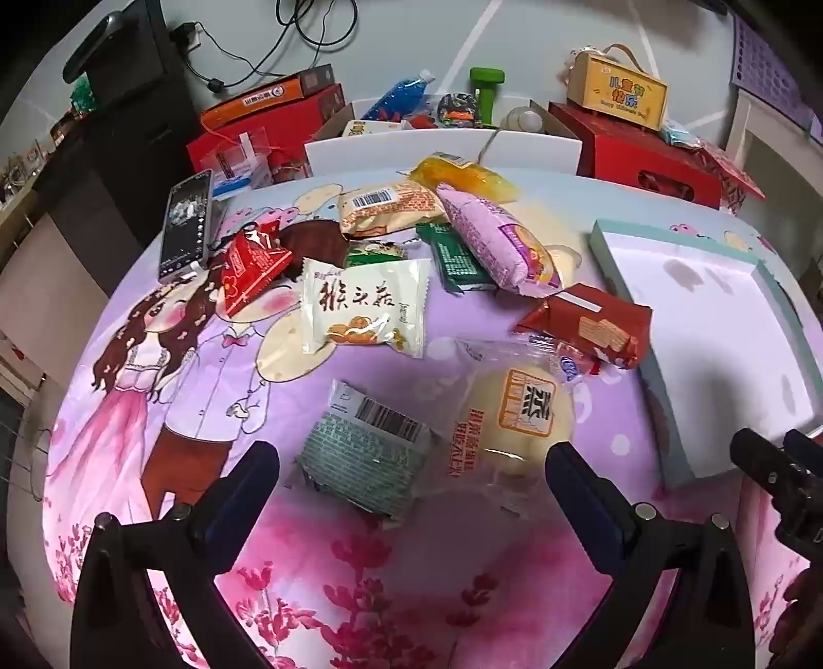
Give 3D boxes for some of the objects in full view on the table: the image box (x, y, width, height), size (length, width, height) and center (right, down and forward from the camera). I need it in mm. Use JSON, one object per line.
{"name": "clear packaged bread bun", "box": [414, 342, 161, 173], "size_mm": [101, 65, 42], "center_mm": [49, 39, 153]}
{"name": "red snack packet", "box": [514, 284, 138, 85], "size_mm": [74, 45, 50], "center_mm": [107, -6, 175]}
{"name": "white cookie packet", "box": [300, 258, 131, 100], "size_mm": [85, 55, 34], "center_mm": [-32, -18, 208]}

